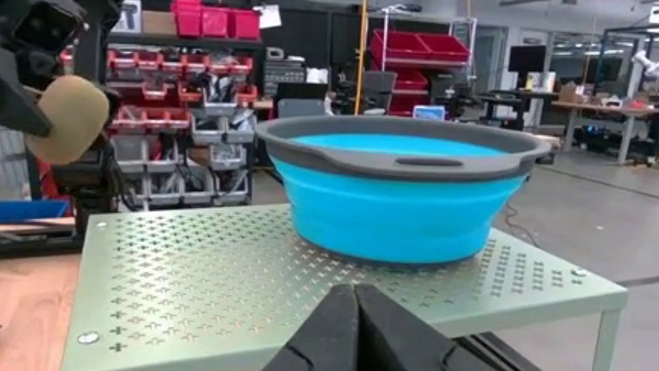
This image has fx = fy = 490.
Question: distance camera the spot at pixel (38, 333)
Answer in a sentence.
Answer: That's 0.486 meters.

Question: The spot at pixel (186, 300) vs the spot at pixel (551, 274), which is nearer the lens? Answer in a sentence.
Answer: The spot at pixel (186, 300) is nearer.

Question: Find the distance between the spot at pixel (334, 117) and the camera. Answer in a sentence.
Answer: The camera is 0.444 meters from the spot at pixel (334, 117).

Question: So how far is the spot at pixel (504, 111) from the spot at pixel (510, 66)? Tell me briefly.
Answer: 0.475 meters or so.

